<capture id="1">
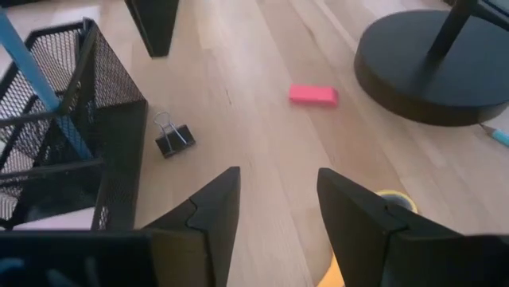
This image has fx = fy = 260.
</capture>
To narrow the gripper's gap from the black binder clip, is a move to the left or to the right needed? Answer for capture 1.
left
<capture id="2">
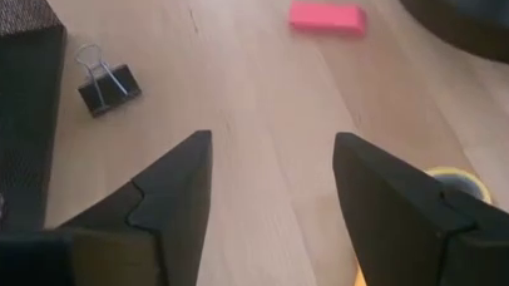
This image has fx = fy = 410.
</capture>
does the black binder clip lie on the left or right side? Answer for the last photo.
left
